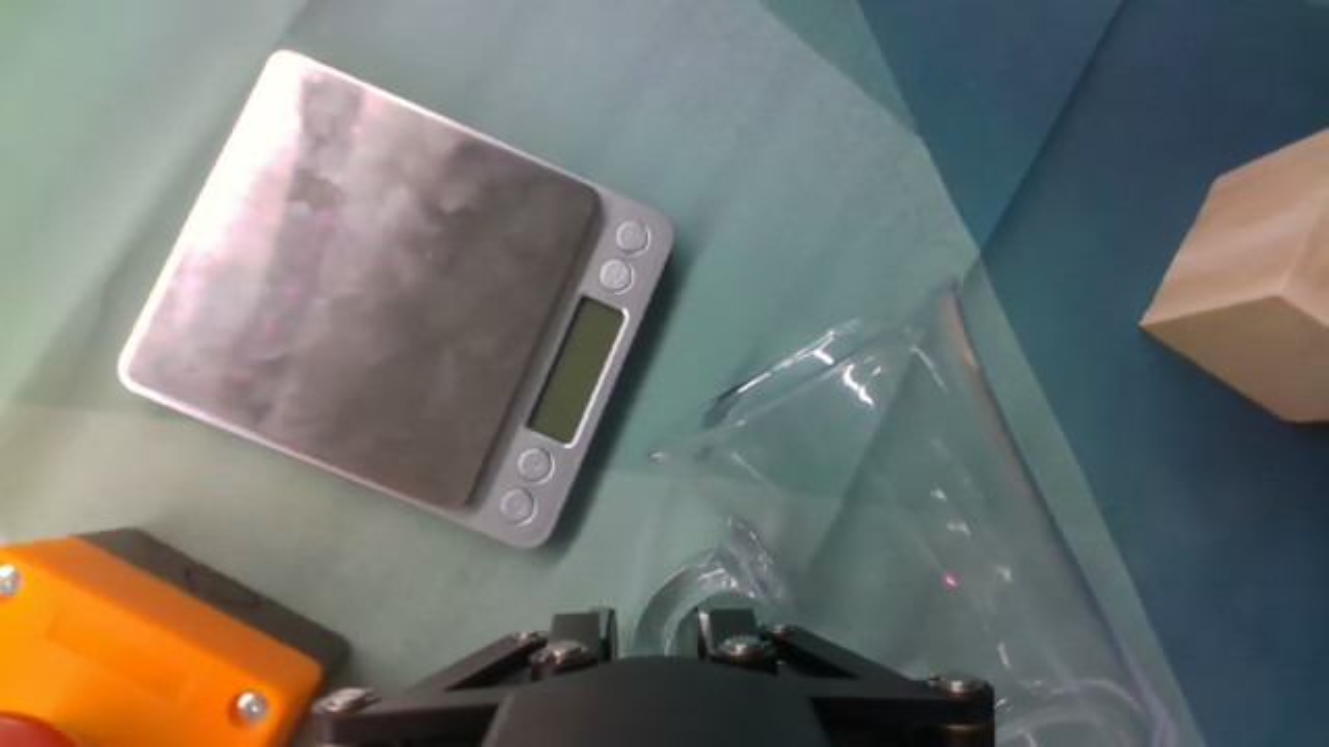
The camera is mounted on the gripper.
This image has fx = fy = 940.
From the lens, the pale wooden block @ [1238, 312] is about 10.3in away.
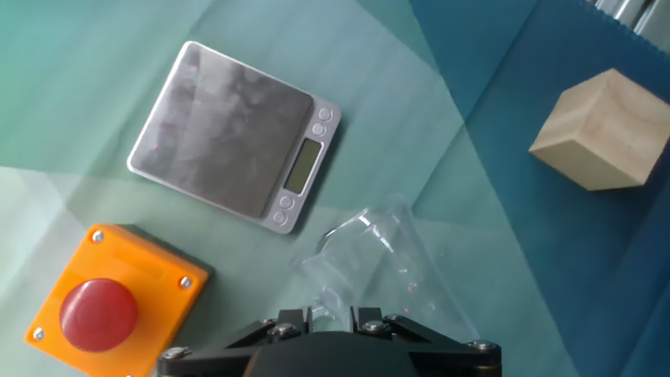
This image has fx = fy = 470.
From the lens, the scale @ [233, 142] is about 13.3in away.
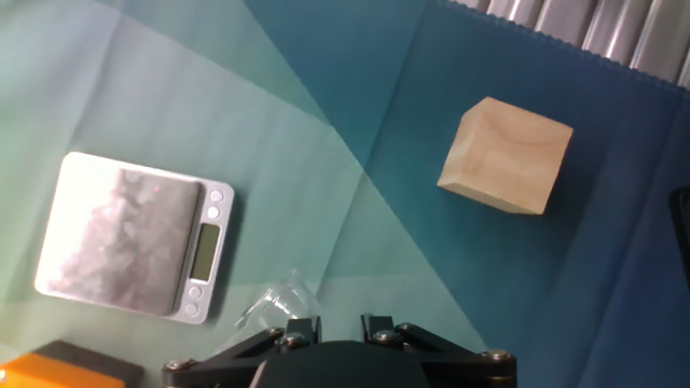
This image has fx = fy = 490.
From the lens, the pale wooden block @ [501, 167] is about 12.2in away.
